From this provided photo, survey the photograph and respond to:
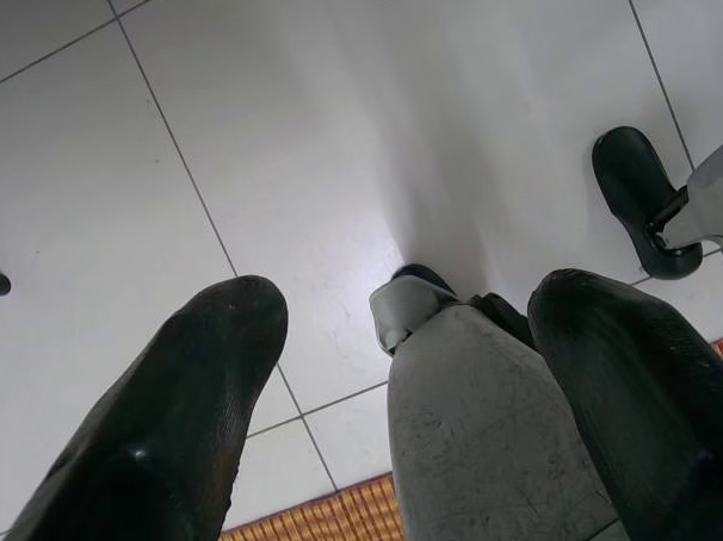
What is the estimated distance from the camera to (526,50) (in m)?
0.569

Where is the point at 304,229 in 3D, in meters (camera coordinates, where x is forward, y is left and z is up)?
(0.625, 0.072, 0.053)

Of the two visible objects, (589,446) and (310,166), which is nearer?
(589,446)

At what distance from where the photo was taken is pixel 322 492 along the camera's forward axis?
27.14 inches

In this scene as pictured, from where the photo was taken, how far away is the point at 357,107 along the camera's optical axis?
597mm

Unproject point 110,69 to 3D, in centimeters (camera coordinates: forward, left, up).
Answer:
(62.6, 32.5, 26.1)

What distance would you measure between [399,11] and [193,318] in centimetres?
59.8

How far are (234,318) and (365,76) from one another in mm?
567

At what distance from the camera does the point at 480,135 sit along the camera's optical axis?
587 mm

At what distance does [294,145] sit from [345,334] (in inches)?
9.88

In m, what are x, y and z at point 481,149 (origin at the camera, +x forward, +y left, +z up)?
(0.590, -0.148, 0.149)

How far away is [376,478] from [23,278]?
573 millimetres

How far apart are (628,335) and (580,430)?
0.026 m

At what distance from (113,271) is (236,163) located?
0.750 feet

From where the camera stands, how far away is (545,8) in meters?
0.561

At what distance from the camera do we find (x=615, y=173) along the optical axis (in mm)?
572

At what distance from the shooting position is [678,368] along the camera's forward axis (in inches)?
2.46

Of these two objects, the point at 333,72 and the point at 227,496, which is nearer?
the point at 227,496

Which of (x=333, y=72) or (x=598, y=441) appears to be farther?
(x=333, y=72)

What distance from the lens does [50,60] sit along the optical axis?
2.092 ft

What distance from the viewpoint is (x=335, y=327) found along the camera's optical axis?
0.637 m
